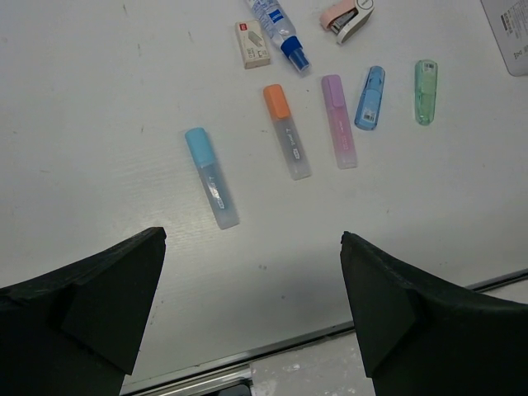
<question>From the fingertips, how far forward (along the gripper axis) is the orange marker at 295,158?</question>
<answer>0.198 m.</answer>
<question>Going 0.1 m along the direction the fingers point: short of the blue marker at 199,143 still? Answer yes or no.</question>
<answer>Yes.</answer>
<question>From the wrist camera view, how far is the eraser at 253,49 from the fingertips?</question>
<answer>0.310 m.</answer>
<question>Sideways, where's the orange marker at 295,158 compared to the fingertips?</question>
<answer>Right by 0.041 m.</answer>
